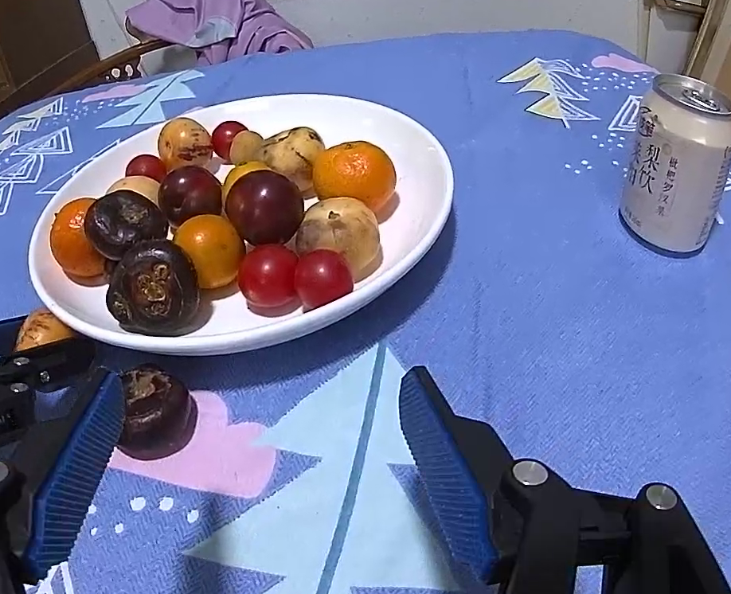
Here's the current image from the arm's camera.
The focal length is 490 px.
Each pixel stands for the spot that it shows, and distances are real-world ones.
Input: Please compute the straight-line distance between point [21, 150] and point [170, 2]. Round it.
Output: 0.74 metres.
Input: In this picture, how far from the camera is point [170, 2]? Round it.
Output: 0.94 metres.
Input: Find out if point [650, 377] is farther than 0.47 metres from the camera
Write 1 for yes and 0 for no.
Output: 0
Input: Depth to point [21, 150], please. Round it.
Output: 0.43 metres.
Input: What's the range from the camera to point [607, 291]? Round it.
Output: 0.24 metres.
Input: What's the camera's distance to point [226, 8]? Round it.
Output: 0.92 metres.
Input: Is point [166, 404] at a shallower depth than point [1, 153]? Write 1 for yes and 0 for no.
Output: 1
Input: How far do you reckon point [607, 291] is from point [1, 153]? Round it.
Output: 0.61 metres.
